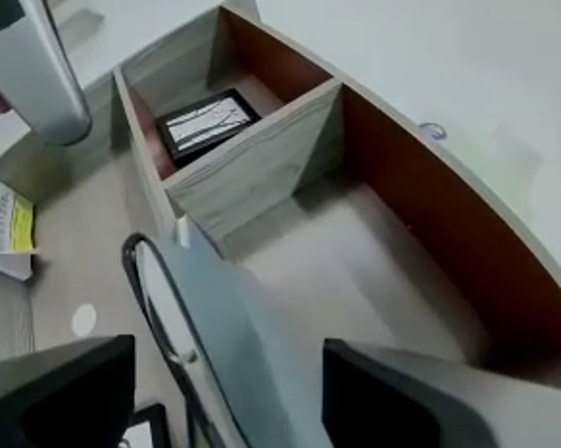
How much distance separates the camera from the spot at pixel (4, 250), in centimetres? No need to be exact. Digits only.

34

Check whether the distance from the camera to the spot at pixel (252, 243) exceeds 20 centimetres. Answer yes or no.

Yes

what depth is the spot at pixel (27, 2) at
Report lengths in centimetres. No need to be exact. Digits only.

6

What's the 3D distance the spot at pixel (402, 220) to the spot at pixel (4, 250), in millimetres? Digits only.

586

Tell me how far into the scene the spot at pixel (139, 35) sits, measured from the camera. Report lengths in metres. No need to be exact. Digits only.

0.72

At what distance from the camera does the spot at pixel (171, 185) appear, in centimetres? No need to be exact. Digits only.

25

